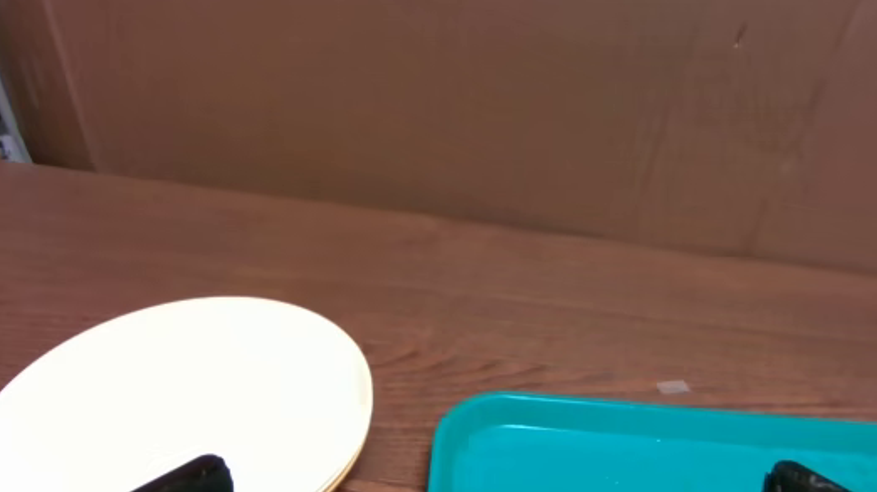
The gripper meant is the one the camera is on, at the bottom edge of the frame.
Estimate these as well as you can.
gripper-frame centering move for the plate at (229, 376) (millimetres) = left 171, down 129
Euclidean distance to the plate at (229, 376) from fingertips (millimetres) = 305
